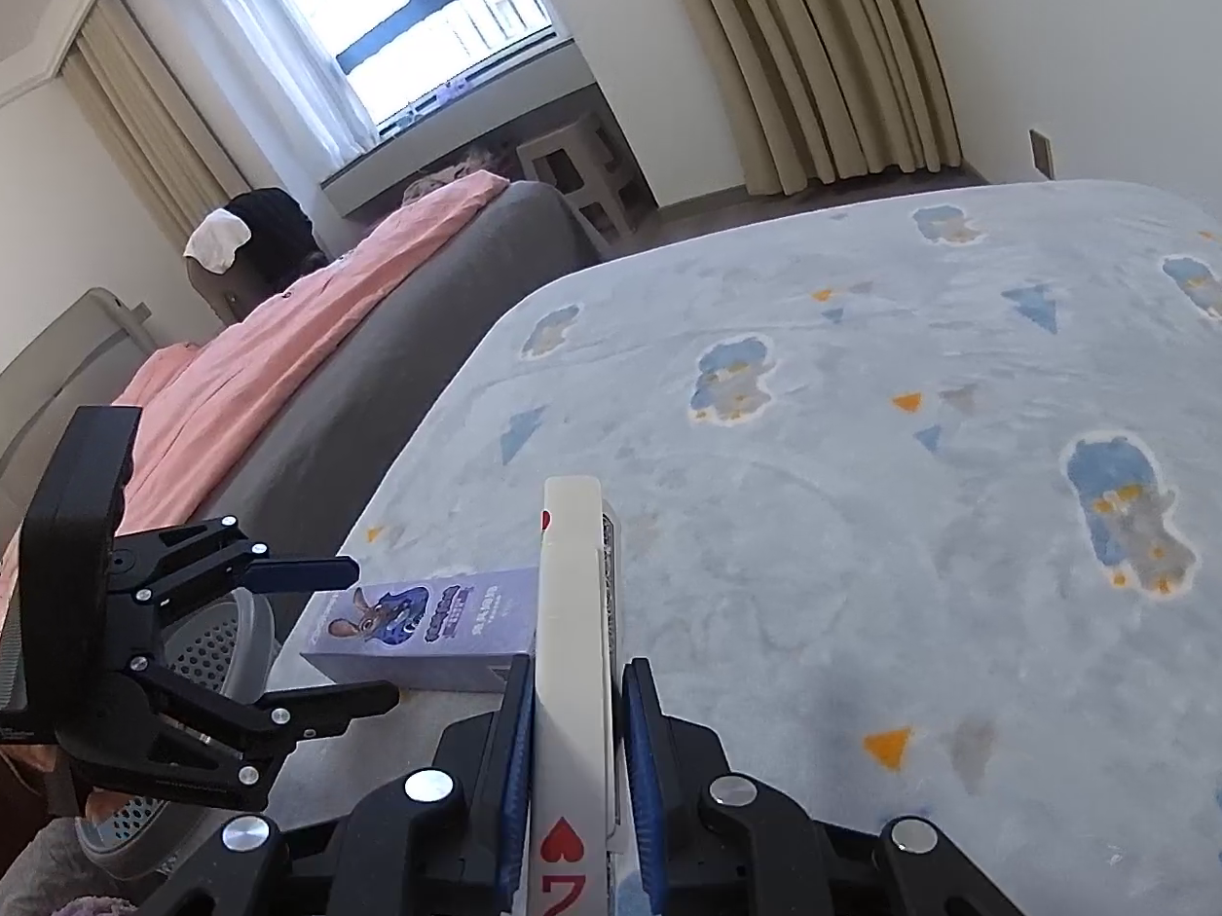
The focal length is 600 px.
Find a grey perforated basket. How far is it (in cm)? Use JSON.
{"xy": [138, 833], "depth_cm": 25.9}
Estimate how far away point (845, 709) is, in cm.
18.1
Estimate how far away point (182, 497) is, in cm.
55.6
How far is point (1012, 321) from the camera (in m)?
0.259
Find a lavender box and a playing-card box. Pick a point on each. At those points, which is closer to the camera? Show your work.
Lavender box: at (446, 631), depth: about 25.1 cm
Playing-card box: at (566, 903), depth: about 8.4 cm
Comparison: 8.4 < 25.1
Answer: playing-card box
